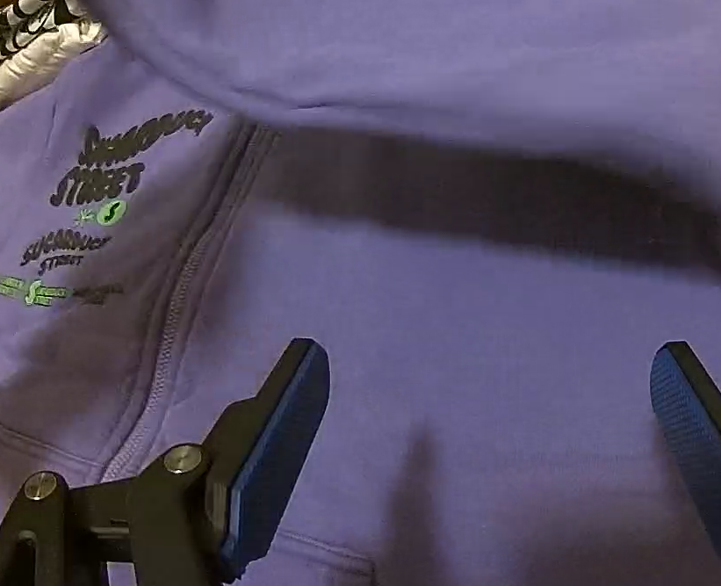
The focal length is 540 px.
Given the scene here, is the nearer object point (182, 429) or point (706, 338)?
point (706, 338)

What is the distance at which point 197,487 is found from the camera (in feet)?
0.265

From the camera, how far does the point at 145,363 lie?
0.258 metres

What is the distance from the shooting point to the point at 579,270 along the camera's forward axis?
0.654ft

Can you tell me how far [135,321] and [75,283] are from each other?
69 mm

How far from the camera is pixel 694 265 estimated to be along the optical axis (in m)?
0.180

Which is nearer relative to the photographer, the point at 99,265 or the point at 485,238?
the point at 485,238

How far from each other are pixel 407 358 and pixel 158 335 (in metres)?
0.131

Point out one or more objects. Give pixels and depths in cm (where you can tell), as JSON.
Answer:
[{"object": "purple zip hoodie", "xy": [467, 333], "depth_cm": 20.6}, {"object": "sleeve", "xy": [432, 25]}]

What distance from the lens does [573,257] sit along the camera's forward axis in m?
0.202

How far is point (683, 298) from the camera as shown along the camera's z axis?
0.178 meters

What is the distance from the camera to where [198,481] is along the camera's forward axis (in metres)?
0.081

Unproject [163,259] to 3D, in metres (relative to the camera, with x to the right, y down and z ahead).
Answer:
(-0.109, -0.015, 0.284)

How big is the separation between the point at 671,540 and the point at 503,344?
96 mm

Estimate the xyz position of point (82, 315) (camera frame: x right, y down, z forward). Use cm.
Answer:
(-16.6, 1.9, 29.1)

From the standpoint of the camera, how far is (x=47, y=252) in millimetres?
331

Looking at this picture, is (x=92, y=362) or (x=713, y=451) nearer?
(x=713, y=451)

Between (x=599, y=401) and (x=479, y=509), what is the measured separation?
0.057 m
